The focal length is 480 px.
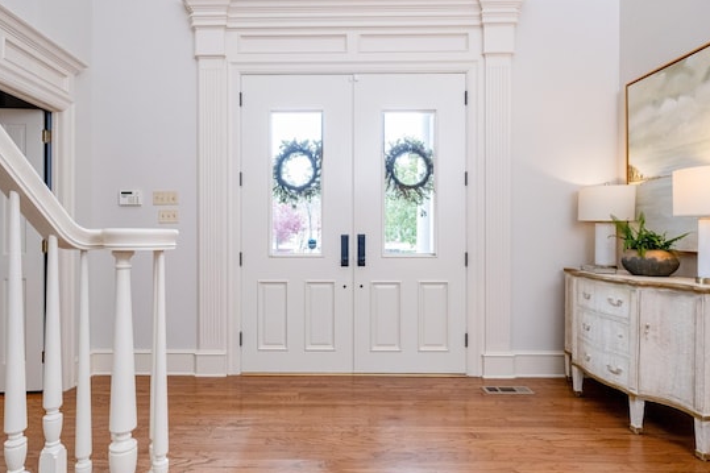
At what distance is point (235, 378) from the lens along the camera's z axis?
141 inches

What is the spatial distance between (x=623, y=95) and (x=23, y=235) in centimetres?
438

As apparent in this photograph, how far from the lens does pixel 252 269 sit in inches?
145

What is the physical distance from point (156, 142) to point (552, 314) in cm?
332

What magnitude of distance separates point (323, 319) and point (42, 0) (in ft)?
9.31

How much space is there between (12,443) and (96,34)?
3.50 meters

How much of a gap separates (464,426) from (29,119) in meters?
3.47

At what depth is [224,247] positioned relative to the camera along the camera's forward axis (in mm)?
3653

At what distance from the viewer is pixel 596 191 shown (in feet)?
10.8

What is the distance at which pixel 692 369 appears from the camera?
235 centimetres

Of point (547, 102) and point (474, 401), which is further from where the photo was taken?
point (547, 102)

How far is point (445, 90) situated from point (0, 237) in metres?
3.28

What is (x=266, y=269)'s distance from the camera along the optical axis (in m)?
3.68

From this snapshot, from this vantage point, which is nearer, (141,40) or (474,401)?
(474,401)

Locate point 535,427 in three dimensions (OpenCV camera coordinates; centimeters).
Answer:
(102, 108, 268)

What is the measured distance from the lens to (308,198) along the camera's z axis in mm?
3689

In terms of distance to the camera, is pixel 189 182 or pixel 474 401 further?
pixel 189 182

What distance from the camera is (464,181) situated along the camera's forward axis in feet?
12.0

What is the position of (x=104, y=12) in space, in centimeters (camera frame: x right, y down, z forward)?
(-191, -171, 368)

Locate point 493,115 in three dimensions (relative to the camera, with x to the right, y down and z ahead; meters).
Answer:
(1.04, -0.91, 3.63)

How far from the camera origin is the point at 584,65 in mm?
3663
